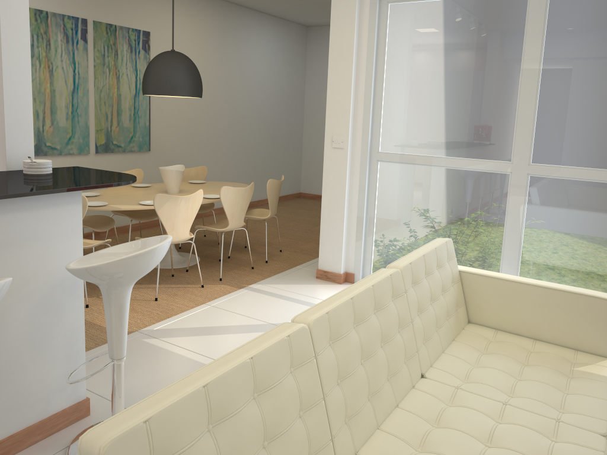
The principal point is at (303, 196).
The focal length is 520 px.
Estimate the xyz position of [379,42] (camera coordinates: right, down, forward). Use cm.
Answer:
(68, -138, 470)

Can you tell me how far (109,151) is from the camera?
631 centimetres

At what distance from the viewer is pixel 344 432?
5.74 ft

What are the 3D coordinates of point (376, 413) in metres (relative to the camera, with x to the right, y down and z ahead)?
(0.27, 0.81, 1.94)

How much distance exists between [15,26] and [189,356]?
219 cm

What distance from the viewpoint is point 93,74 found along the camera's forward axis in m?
6.01

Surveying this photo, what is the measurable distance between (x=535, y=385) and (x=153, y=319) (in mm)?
2744

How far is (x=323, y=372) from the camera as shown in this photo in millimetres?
1698

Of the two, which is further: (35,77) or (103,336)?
(35,77)

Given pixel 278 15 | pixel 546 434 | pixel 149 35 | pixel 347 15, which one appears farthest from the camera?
pixel 278 15

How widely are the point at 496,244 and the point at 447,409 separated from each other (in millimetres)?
2530

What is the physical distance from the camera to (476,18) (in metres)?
4.25

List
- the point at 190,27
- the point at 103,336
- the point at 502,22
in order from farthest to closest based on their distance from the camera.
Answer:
the point at 190,27 > the point at 502,22 > the point at 103,336

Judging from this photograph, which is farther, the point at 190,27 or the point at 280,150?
the point at 280,150

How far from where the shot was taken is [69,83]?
5.75 metres

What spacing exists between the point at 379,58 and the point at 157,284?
276 cm

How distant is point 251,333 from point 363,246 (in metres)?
1.58

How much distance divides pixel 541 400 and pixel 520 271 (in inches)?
87.7

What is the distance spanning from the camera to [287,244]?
6462 millimetres

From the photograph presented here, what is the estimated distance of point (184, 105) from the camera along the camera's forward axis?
728 centimetres

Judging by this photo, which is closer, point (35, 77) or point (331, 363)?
point (331, 363)

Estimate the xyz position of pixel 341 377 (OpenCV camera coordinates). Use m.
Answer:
(0.13, 0.62, 1.80)

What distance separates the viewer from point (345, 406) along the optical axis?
178cm
